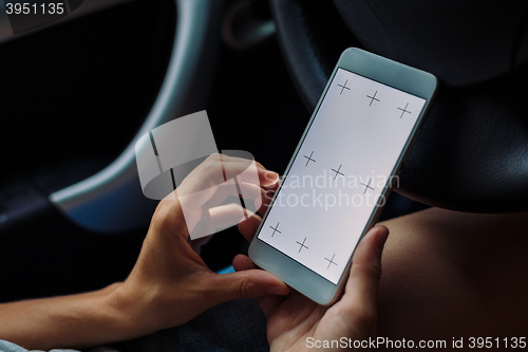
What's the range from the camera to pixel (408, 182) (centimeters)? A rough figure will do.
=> Looks like 41 centimeters.
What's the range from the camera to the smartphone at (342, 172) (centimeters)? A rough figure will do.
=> Looks like 43 centimeters.
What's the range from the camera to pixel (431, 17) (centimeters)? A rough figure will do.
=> Looks like 39 centimeters.
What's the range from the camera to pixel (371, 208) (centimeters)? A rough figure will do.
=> Looks like 42 centimeters.
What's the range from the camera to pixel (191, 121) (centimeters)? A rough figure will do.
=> Looks like 51 centimeters.
